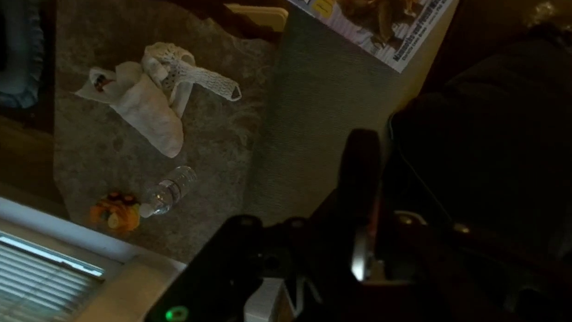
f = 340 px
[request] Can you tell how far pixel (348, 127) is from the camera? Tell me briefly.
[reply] Pixel (348, 127) sits 24.0 in from the camera.
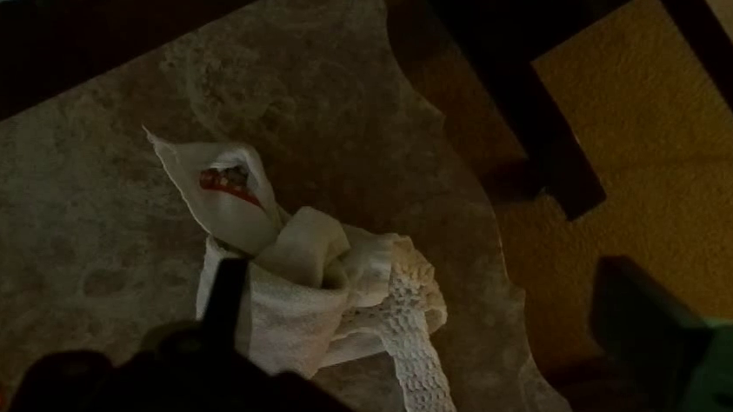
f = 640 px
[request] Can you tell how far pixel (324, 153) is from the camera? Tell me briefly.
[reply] Pixel (324, 153) sits 23.6 in from the camera.
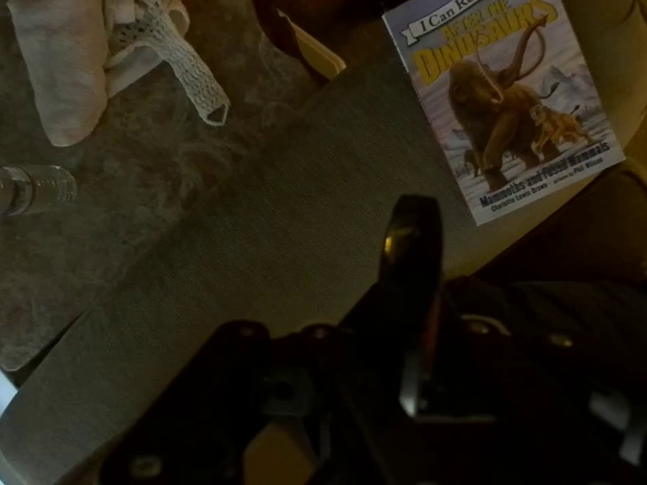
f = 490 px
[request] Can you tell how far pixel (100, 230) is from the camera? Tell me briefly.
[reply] Pixel (100, 230) sits 27.5 in from the camera.
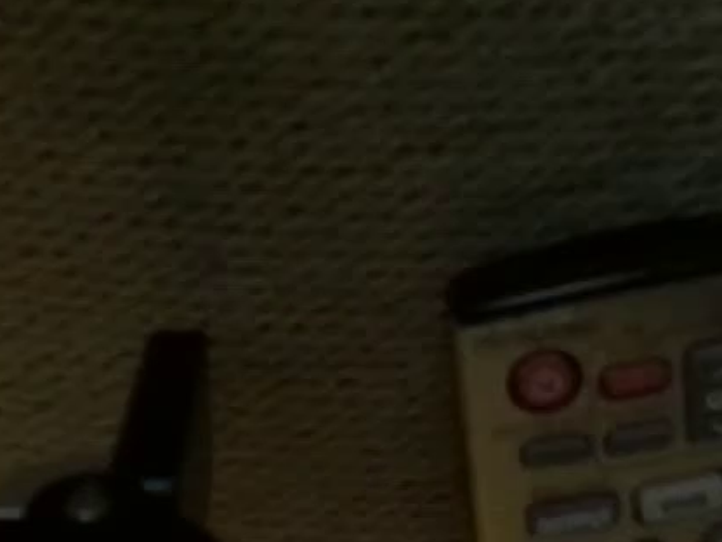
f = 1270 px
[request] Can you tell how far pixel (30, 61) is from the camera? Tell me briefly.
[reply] Pixel (30, 61) sits 5.3 in from the camera.
